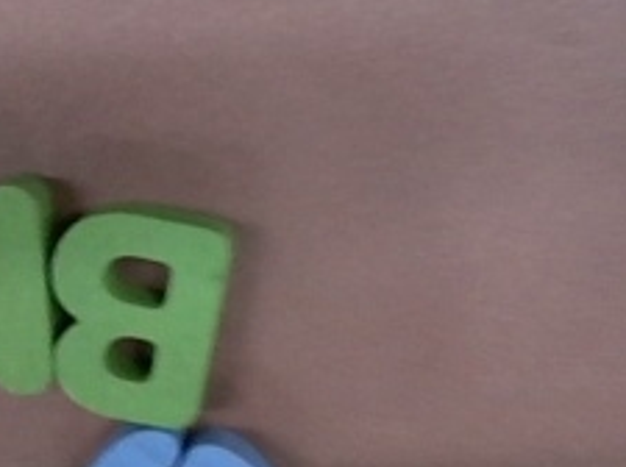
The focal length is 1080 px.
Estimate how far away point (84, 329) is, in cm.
15.6
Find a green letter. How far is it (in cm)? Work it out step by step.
Position in the image: (159, 390)
Endpoints: (116, 417), (150, 208)
Size in the image = √((150 − 116)² + (417 − 208)²) = 212 px
True size ≈ 3.2 cm
Depth = focal length × true size ÷ size in the image = 1080 × 3.2 ÷ 212 = 16.3 cm
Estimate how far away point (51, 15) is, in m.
0.16
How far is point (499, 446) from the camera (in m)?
0.17
